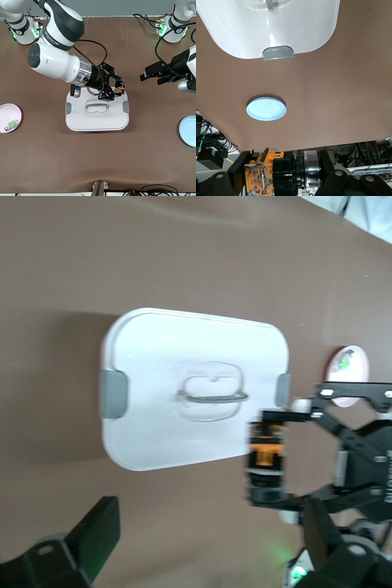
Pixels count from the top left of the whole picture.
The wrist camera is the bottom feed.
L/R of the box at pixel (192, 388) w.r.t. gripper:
Left
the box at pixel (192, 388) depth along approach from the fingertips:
32.8 cm
